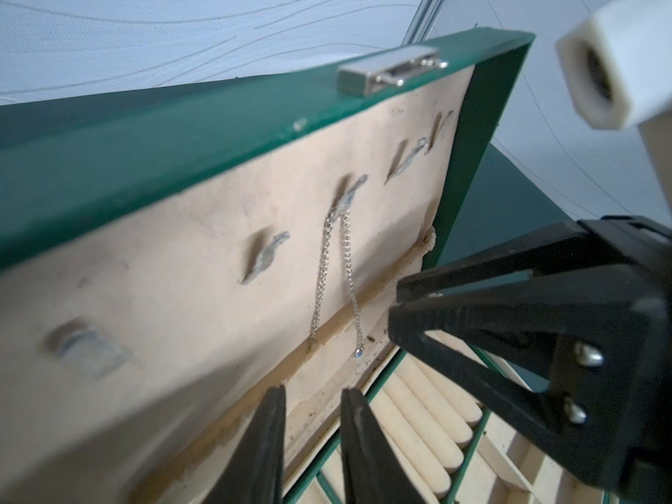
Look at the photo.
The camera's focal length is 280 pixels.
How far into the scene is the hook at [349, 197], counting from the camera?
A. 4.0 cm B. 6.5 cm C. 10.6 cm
C

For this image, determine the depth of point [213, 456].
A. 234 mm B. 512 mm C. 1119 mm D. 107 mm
D

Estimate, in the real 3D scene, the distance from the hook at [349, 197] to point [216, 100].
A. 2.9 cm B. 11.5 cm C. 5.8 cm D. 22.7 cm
C

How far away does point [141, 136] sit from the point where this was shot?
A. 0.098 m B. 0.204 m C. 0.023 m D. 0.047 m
D

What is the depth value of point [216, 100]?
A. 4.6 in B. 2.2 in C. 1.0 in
B

